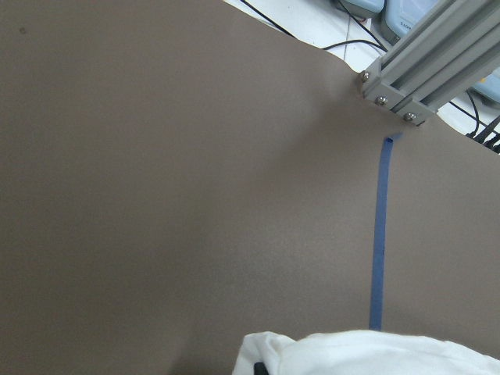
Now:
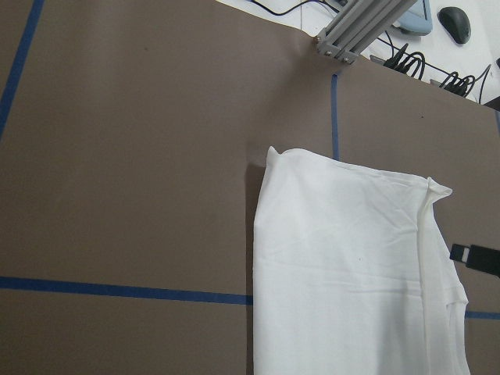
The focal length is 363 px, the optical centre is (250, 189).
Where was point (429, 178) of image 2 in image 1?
out of view
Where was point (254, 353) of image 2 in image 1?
out of view
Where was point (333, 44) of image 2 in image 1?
[392, 85]
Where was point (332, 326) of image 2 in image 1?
out of view
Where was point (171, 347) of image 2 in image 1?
out of view
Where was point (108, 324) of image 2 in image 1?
out of view
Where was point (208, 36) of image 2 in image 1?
[165, 38]
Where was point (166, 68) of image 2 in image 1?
[52, 75]
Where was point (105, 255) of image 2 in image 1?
out of view
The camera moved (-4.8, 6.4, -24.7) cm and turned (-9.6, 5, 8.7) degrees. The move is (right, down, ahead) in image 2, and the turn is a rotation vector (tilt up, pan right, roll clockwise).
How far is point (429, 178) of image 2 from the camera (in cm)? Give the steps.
In image 1: out of view, so can't triangulate
Depth by eye ~ 56.0 cm
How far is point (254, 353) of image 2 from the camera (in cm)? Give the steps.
In image 1: out of view, so can't triangulate
Depth by eye ~ 38.0 cm
